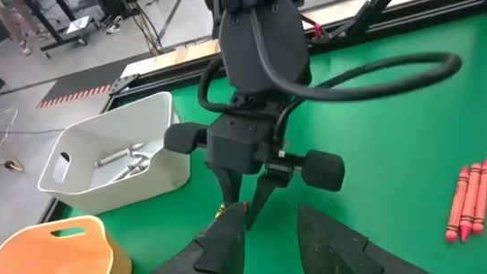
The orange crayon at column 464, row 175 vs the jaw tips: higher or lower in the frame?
higher

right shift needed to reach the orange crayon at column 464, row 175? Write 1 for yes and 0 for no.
1

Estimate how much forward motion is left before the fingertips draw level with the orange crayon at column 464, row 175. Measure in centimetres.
18.3

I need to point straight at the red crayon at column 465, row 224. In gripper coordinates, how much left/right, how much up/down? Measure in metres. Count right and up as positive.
[0.194, -0.089]

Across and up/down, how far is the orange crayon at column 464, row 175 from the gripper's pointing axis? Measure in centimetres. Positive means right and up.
[21.6, -5.7]

